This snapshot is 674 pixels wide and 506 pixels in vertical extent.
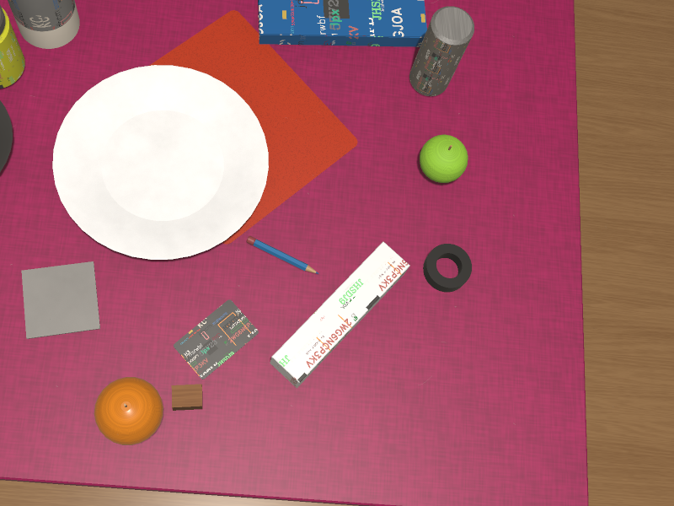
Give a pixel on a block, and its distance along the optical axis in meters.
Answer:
[187,397], 0.972 meters

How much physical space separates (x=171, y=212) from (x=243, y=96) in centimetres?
18.3

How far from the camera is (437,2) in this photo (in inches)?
47.43

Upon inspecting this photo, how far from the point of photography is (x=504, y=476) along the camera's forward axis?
3.319ft

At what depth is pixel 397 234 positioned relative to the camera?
1.090m

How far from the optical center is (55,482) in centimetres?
95.0

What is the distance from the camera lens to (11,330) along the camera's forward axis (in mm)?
994

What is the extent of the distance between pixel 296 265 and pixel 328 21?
33.2 cm

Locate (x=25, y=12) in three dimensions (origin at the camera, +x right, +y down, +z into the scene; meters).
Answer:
(-0.368, -0.284, 1.034)

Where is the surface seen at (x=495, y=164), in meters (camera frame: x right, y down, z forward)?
(0.206, -0.114, 1.137)

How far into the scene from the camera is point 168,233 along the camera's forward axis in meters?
1.042

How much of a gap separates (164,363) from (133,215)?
0.603ft

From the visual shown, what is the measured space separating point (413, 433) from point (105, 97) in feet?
1.811

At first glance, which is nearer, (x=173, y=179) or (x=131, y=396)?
(x=131, y=396)

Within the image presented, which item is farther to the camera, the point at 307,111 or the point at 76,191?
the point at 307,111

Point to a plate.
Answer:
[160, 162]

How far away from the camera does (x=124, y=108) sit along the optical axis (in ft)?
3.566

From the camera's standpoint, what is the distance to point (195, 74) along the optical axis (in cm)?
110.1

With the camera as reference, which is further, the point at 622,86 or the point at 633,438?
the point at 622,86
